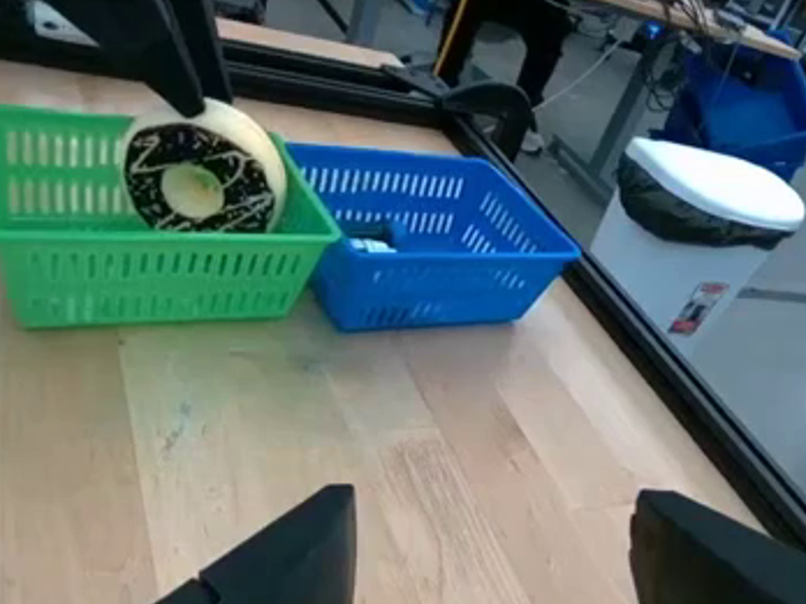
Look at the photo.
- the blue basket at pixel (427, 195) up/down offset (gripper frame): Up by 2 mm.
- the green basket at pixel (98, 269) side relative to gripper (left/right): Left.
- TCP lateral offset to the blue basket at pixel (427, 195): Left by 6 mm.
